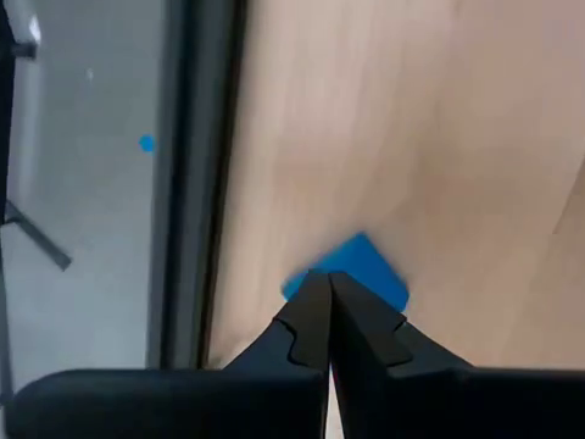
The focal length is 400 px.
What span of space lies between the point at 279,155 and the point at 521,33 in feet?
0.269

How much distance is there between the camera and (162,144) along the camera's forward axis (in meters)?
0.132

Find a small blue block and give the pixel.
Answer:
(352, 273)

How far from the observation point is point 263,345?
6.5cm

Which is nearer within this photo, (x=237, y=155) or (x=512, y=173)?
(x=512, y=173)

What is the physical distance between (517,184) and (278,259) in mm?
87

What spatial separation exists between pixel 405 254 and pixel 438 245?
12 millimetres

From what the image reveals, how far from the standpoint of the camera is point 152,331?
15.6 cm

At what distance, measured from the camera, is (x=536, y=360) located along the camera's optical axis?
140 mm

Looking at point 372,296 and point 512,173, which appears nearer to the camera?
point 372,296

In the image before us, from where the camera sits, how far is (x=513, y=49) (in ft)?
0.378

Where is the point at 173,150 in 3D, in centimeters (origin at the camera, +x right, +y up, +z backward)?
(-3.9, 2.3, -13.1)

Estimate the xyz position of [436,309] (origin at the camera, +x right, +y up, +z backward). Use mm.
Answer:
(53, -33, -144)

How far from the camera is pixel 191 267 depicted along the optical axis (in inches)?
5.72

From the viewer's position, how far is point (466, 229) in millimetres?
133

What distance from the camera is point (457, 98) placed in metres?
0.122

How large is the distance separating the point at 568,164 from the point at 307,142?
82mm
